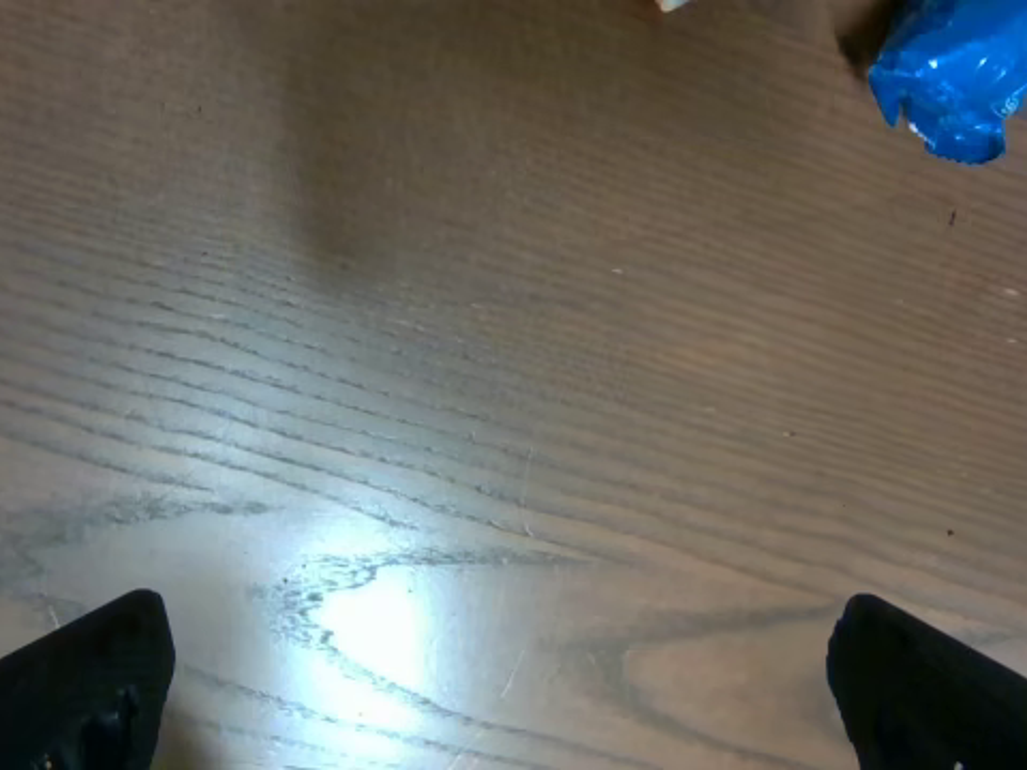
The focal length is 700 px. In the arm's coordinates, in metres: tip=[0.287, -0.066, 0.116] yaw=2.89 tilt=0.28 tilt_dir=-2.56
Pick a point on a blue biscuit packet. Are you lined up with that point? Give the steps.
Blue biscuit packet: pixel (970, 50)
Where the gripper would land: (416, 393)
Error right in the picture ~ 0.145 m
Error up in the picture ~ 0.098 m
Picture right, in the arm's axes = (cos(yaw), sin(yaw)) = (cos(2.89), sin(2.89)) = (-0.969, 0.249)
Picture up, in the arm's axes = (-sin(yaw), cos(yaw)) = (-0.249, -0.969)
Move = error right * picture right + error up * picture up = 0.145 * (-0.969, 0.249) + 0.098 * (-0.249, -0.969) = (-0.165, -0.059) m
Goal = tip + move = (0.287, -0.066) + (-0.165, -0.059) = (0.122, -0.125) m
Distance to move = sqrt((-0.165)**2 + (-0.059)**2) = 0.175 m
Lined up (within 0.02 m)? 0.175 >= 0.02, so no
